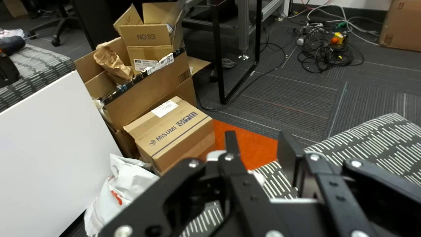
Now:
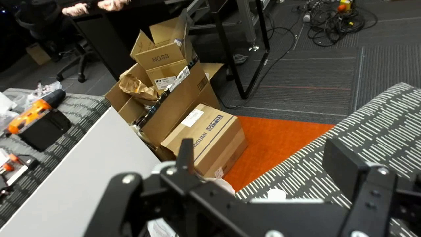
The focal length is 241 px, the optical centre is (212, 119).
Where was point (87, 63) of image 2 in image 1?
[67, 28]
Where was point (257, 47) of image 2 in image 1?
[247, 57]
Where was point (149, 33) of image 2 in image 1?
[141, 10]
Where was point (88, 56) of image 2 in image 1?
[70, 21]
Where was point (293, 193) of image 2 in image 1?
hidden
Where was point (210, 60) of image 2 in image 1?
[197, 56]
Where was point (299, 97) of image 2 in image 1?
[277, 114]
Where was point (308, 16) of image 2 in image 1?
[301, 40]
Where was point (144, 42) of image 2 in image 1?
[133, 17]
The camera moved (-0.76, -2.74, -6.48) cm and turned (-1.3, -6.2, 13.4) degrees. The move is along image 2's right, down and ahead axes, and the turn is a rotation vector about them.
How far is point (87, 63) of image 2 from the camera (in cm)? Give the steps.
Same point in image 1: (67, 28)
Lens distortion: small
Corrected for the turn = (67, 28) rotated by (1.3, 6.2, -13.4) degrees = (83, 59)
Shift in x = 83 − 87 = -4 px, too small to triangulate
Depth by eye ≈ 251.7 cm
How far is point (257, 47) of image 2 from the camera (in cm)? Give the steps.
Same point in image 1: (247, 57)
Lens distortion: small
Corrected for the turn = (247, 57) rotated by (1.3, 6.2, -13.4) degrees = (258, 40)
Shift in y = 40 − 47 = -7 px, too small to triangulate
Depth by eye ≈ 166.2 cm
